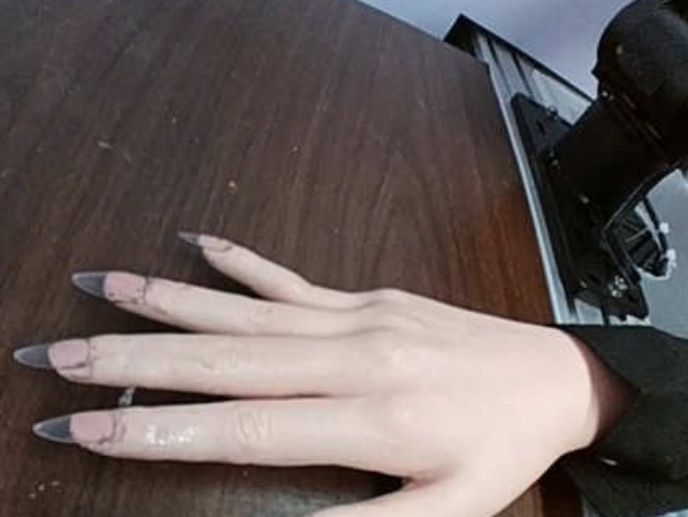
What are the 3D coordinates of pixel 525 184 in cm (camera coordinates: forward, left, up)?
(33.5, -11.7, 4.8)

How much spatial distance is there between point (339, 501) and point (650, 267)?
0.295 m

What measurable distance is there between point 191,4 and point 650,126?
27.7 centimetres

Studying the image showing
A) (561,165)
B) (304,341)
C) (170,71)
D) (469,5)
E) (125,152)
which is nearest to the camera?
(304,341)

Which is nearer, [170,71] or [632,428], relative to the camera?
[632,428]

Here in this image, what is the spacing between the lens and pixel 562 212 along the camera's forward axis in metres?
0.314

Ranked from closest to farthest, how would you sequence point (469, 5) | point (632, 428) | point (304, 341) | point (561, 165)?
1. point (304, 341)
2. point (632, 428)
3. point (561, 165)
4. point (469, 5)

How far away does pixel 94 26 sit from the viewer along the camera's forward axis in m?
0.245

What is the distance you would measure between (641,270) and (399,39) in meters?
0.242

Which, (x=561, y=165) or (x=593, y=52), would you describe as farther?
(x=593, y=52)

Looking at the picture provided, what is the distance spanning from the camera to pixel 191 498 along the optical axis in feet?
0.448

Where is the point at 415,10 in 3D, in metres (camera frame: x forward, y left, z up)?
(0.467, -0.069, 0.229)

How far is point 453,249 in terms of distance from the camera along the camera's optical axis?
256 millimetres

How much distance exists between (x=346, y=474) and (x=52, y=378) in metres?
0.095

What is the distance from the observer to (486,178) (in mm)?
315

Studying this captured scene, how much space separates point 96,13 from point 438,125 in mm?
211

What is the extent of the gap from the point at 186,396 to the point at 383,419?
0.058 m

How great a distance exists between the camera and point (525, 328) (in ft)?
0.642

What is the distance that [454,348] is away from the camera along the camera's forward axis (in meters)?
0.171

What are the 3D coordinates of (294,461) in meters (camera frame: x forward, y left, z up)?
(0.137, 0.013, -0.054)

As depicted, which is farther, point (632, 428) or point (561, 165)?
point (561, 165)

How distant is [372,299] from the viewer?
0.185 meters

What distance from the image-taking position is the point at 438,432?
0.500 ft
